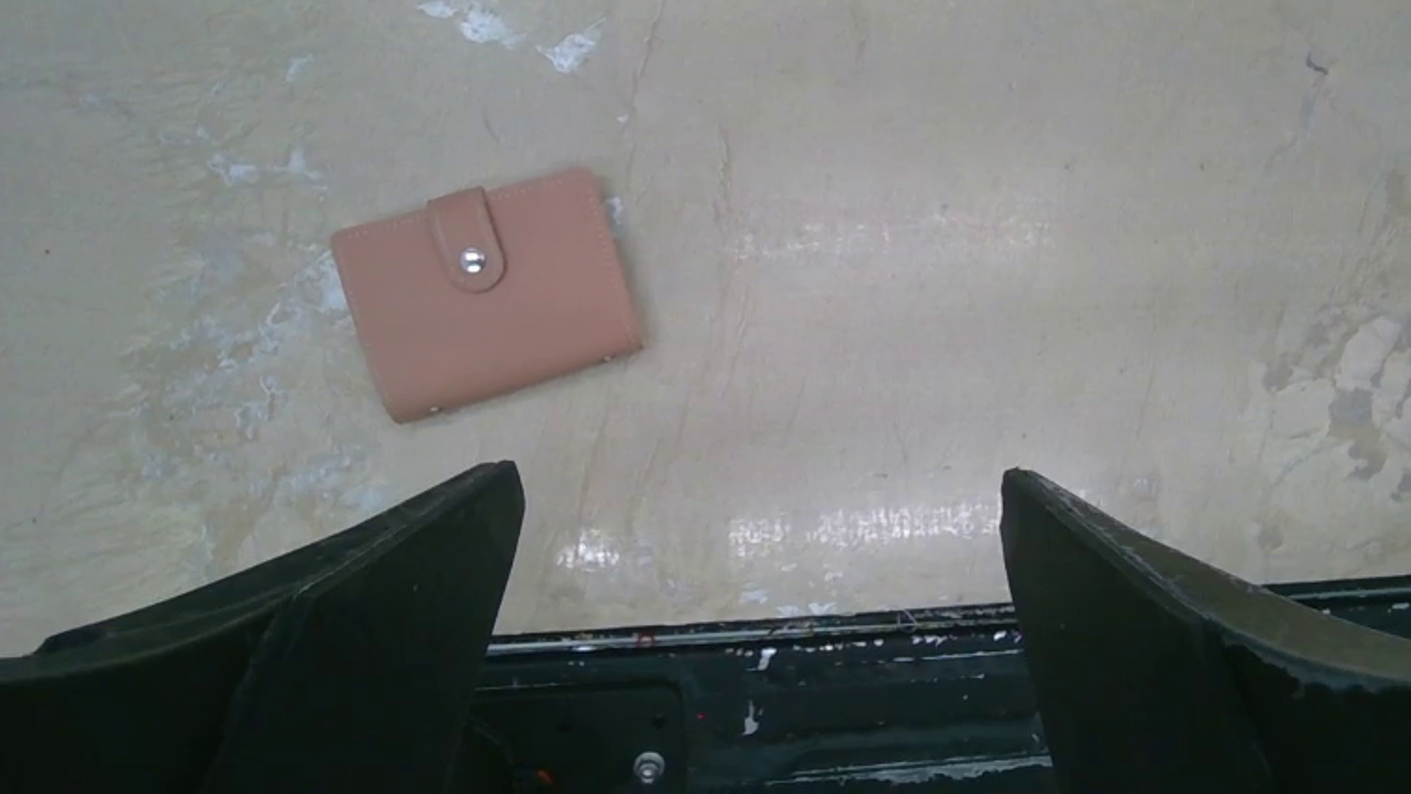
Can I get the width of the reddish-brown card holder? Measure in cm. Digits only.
10.4
